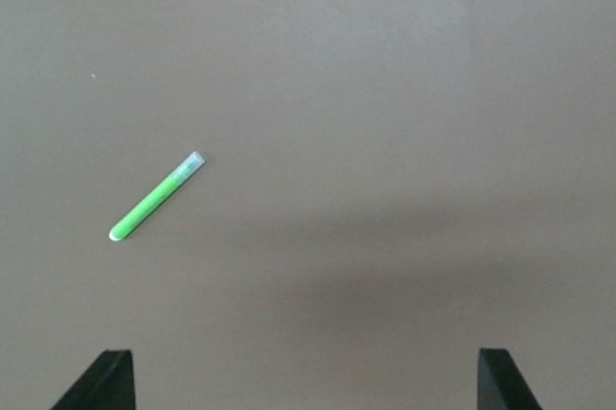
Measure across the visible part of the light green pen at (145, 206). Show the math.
Physical size: about 13.4 cm
Edges: (110, 240), (200, 155)
Size in pixels = sqrt((200 - 110)^2 + (240 - 155)^2) = 124 px
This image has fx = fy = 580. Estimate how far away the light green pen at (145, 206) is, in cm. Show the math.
Distance = focal length * physical size / size in pixels = 580 * 13.4 / 124 = 62.7 cm
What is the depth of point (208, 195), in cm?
61.1
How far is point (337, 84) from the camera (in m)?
0.59
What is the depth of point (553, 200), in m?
0.58
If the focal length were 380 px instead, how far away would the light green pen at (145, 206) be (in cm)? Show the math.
Distance = focal length * physical size / size in pixels = 380 * 13.4 / 124 = 41.1 cm
